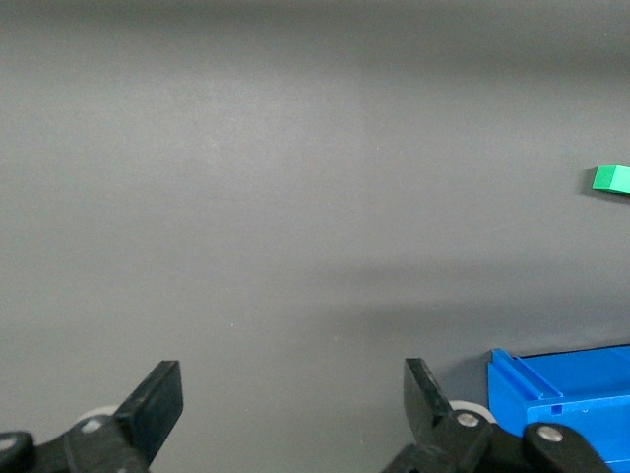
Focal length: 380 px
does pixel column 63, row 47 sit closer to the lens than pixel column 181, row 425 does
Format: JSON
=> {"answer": true}
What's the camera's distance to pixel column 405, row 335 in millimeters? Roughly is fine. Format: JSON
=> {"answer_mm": 590}
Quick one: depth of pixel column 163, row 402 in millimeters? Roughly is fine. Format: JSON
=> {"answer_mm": 134}
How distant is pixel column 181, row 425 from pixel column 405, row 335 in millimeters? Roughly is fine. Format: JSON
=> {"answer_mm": 385}
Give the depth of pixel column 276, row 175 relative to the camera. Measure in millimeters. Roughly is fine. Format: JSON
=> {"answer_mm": 548}
